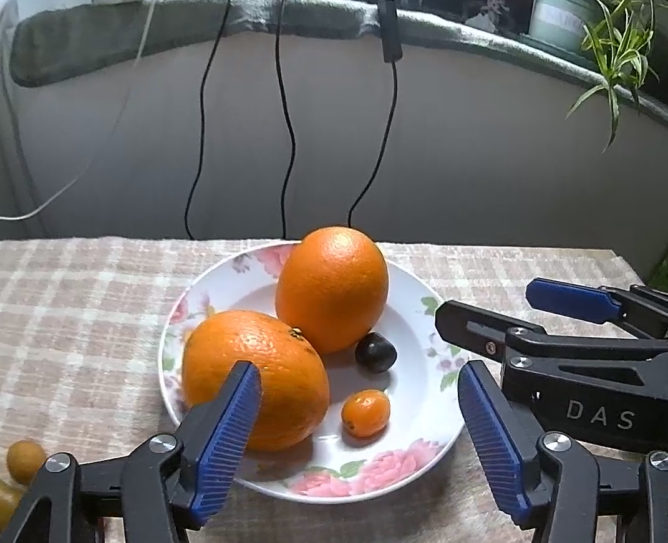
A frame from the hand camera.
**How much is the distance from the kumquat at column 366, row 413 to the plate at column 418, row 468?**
41 millimetres.

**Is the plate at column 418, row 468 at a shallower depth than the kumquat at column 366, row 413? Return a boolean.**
True

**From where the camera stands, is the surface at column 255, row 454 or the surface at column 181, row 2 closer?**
The surface at column 255, row 454.

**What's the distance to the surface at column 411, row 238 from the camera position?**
509 millimetres.

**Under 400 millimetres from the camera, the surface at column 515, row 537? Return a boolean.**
True

